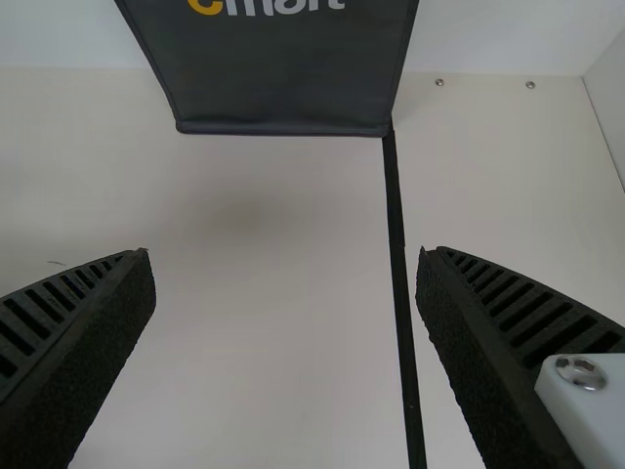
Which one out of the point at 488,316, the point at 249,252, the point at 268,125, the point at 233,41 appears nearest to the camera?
the point at 488,316

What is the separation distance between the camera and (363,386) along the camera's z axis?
0.403m

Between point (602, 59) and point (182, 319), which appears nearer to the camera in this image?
point (182, 319)

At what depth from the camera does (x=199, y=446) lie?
1.241 ft

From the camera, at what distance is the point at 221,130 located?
1.742 feet

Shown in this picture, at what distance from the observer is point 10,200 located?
1.609 ft

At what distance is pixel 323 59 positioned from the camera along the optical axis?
1.408 ft

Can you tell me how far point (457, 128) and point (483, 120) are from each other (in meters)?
0.043

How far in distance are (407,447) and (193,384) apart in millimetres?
228

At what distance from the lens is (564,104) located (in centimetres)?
56.4

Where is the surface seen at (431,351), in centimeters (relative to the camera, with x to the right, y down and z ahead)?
(12.9, 12.8, 41.8)

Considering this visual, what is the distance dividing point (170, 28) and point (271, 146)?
187mm

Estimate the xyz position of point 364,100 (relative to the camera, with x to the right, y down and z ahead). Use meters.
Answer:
(0.065, -0.169, 0.485)

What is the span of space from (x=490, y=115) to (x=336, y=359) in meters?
0.411

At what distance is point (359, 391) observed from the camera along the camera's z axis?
0.401 m

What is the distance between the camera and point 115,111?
1.814 feet

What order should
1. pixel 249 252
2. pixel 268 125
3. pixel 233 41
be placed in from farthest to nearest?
pixel 268 125 > pixel 249 252 > pixel 233 41

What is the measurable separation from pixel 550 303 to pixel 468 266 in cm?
2.3

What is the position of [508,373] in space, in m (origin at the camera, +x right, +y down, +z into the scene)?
(0.035, 0.025, 0.069)

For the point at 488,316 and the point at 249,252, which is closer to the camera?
the point at 488,316

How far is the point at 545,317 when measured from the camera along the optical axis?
79 millimetres

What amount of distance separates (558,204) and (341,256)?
29.4 centimetres
